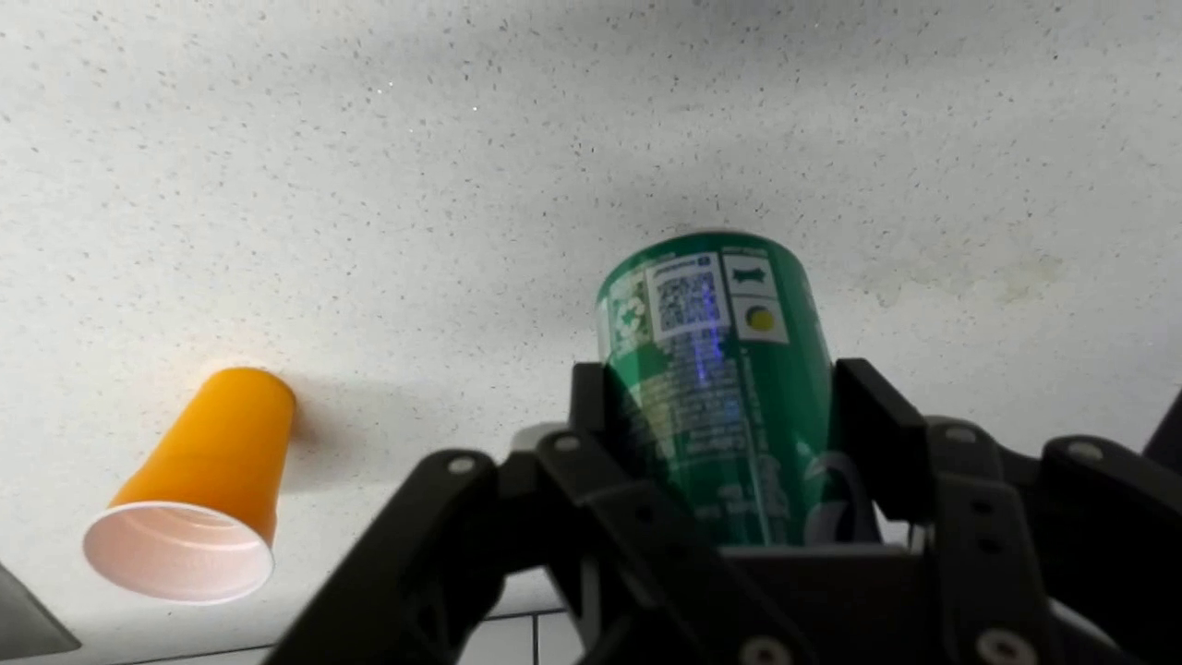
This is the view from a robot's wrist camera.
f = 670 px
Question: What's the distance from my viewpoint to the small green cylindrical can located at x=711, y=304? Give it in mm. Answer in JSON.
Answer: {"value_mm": 151}

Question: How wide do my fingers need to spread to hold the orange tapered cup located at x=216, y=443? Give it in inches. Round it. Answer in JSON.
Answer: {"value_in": 3}

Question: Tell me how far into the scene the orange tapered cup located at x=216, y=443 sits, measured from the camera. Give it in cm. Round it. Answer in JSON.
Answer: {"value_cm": 37}

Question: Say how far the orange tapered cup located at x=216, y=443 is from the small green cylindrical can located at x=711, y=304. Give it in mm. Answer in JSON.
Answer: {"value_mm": 328}

